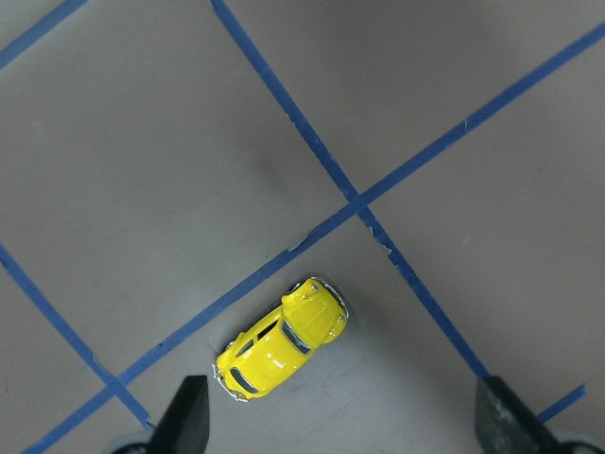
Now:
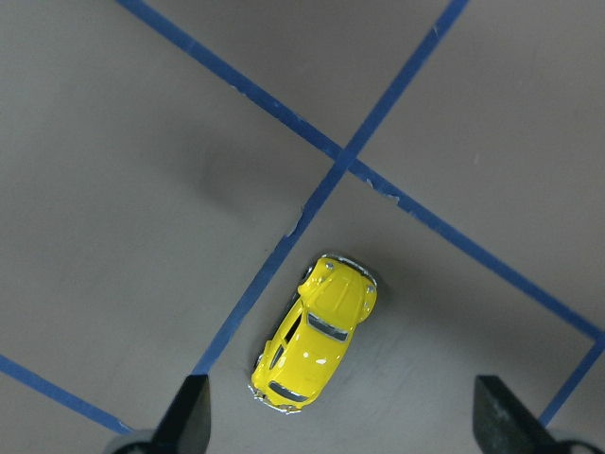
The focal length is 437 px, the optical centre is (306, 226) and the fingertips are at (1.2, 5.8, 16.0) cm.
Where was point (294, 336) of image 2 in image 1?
[266, 336]
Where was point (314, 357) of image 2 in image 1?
[275, 359]
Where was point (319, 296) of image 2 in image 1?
[297, 310]
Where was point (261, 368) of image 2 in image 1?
[228, 353]
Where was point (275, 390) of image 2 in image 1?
[234, 375]
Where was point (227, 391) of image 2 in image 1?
[192, 362]
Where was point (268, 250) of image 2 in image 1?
[269, 257]
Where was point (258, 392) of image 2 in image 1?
[218, 372]
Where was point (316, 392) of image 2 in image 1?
[266, 390]
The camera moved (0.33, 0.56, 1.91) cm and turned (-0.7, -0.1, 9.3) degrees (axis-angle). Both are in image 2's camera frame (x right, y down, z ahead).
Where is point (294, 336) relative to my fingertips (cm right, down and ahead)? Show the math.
Match in image 1: (266, 336)
Lens distortion: small
With the camera's turn undone = (266, 336) rotated by (0.7, 0.1, -9.3) degrees = (285, 335)
Disparity in x = 285 − 294 = -9 px, too small to triangulate
Depth by eye ≈ 27.3 cm
Right of the camera = (x − centre x) × depth / focal length = (294 − 306) × 27.3 / 437 = -0.7 cm
Down from the camera = (y − centre y) × depth / focal length = (336 − 226) × 27.3 / 437 = 6.9 cm
From the fingertips = (right, down, depth) − fingertips = (-0.7, 6.9, 27.3) − (1.2, 5.8, 16.0) = (-1.9, 1.1, 11.3) cm
Is that point where the fingertips would close? no
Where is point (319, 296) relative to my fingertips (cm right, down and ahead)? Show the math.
Match in image 1: (297, 310)
Lens distortion: small
With the camera's turn undone = (297, 310) rotated by (0.7, 0.1, -9.3) degrees = (311, 305)
Disparity in y = 305 − 296 = 9 px, too small to triangulate
Depth by eye ≈ 27.8 cm
Right of the camera = (x − centre x) × depth / focal length = (319 − 306) × 27.8 / 437 = 0.8 cm
Down from the camera = (y − centre y) × depth / focal length = (296 − 226) × 27.8 / 437 = 4.5 cm
From the fingertips = (right, down, depth) − fingertips = (0.8, 4.5, 27.8) − (1.2, 5.8, 16.0) = (-0.4, -1.3, 11.8) cm
Is that point where the fingertips would close? no
